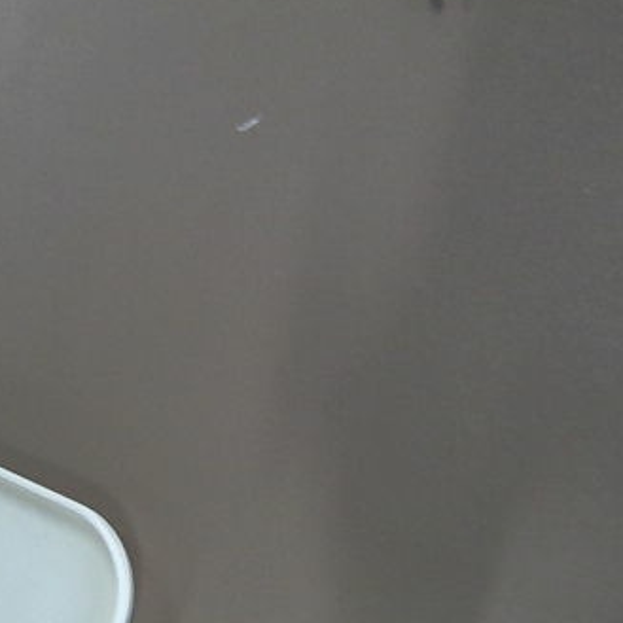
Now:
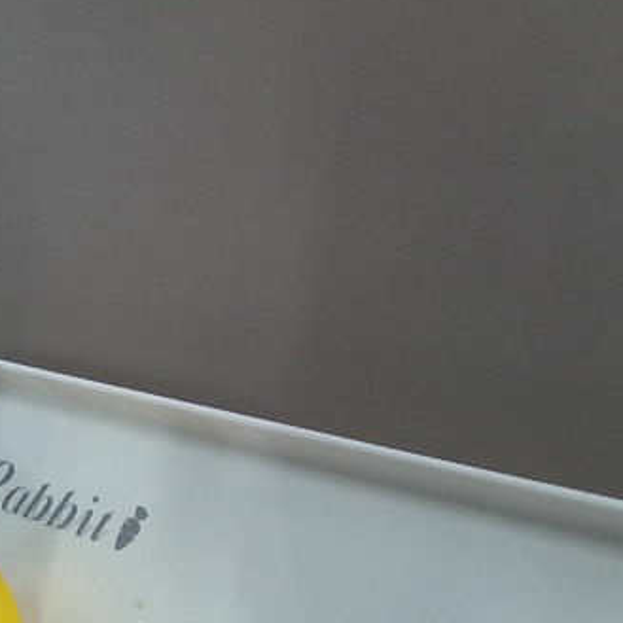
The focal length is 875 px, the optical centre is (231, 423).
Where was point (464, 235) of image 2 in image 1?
[13, 282]
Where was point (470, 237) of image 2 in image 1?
[16, 284]
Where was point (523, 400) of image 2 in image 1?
[26, 409]
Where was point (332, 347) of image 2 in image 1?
out of view
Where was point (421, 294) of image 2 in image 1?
out of view
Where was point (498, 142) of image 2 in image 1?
[43, 214]
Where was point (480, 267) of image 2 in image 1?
[17, 308]
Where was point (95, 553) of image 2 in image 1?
out of view
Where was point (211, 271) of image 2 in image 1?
out of view
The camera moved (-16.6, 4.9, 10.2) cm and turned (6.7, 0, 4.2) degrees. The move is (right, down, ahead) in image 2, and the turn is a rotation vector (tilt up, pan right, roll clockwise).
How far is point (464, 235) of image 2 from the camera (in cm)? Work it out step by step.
In image 1: (13, 282)
Lens distortion: small
Corrected for the turn = (13, 282) rotated by (-6.7, 0, -4.2) degrees = (9, 401)
Shift in x = 9 - 464 = -455 px
Pixels from centre = 9 - 231 = -222 px
Depth = (focal length × move right - pixels from centre × move ahead) / shift = (875 × (-16.6) - (-222) × 10.2) / (-455) = (-14525 - (-2264.4)) / (-455) = -12260.6 / (-455) = 26.9 cm
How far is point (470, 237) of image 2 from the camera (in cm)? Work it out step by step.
In image 1: (16, 284)
Lens distortion: small
Corrected for the turn = (16, 284) rotated by (-6.7, 0, -4.2) degrees = (12, 403)
Shift in x = 12 - 470 = -458 px
Pixels from centre = 12 - 231 = -219 px
Depth = (focal length × move right - pixels from centre × move ahead) / shift = (875 × (-16.6) - (-219) × 10.2) / (-458) = (-14525 - (-2233.8)) / (-458) = -12291.2 / (-458) = 26.8 cm
